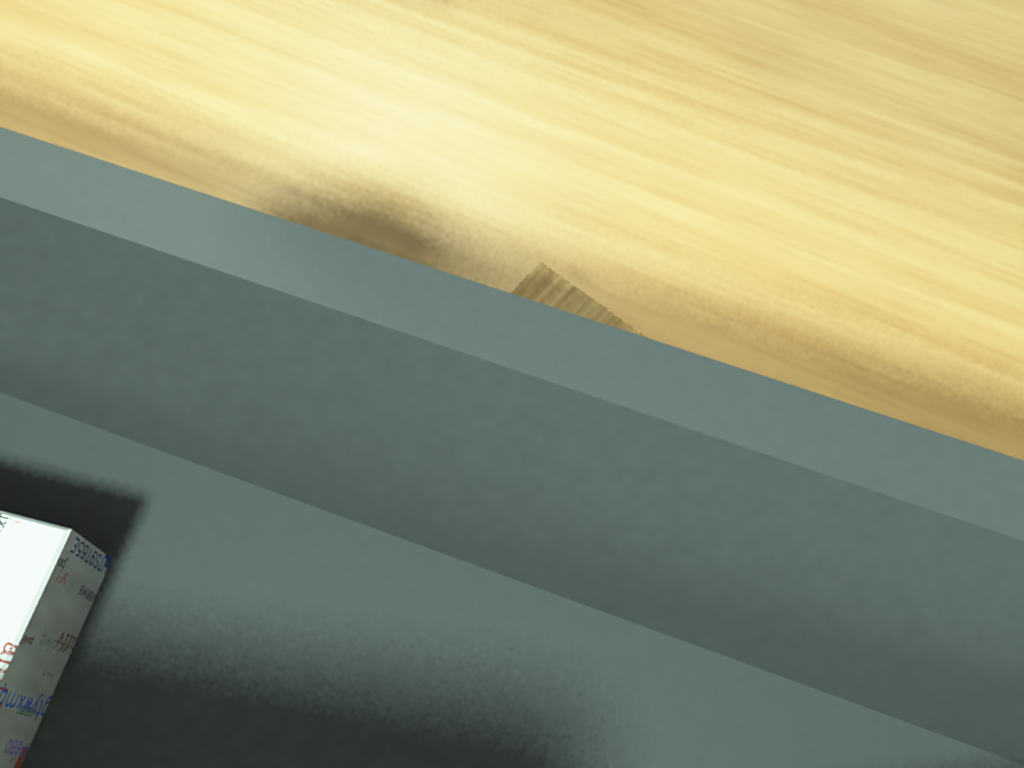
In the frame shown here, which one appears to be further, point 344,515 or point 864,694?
point 344,515

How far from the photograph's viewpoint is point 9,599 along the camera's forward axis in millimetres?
204

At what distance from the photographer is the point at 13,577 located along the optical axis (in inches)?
8.12

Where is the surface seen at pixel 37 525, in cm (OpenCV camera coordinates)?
(-10.6, 3.2, 21.1)

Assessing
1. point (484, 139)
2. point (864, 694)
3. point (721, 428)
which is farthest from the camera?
point (484, 139)

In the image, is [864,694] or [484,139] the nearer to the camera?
[864,694]

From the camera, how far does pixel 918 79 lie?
315mm

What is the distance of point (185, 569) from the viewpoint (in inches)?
9.27

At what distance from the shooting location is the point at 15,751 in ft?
0.691

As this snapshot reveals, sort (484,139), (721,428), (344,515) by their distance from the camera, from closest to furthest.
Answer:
(721,428)
(344,515)
(484,139)

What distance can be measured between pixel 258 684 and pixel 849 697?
0.459 feet

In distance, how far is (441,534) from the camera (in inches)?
8.78

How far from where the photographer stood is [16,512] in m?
0.240

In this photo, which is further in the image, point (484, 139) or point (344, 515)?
point (484, 139)

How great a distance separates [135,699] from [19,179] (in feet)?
0.434

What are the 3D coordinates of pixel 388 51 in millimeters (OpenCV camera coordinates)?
(-41, -110, 313)

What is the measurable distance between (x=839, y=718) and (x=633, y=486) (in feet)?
0.365

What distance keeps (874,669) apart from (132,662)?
16.8 cm

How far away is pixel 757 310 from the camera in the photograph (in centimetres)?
27.5

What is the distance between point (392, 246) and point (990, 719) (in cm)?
19.4

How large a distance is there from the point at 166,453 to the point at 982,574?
19.4 cm

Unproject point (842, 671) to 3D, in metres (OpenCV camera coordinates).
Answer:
(0.072, 0.063, 0.206)

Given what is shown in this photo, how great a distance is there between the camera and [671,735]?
222 mm
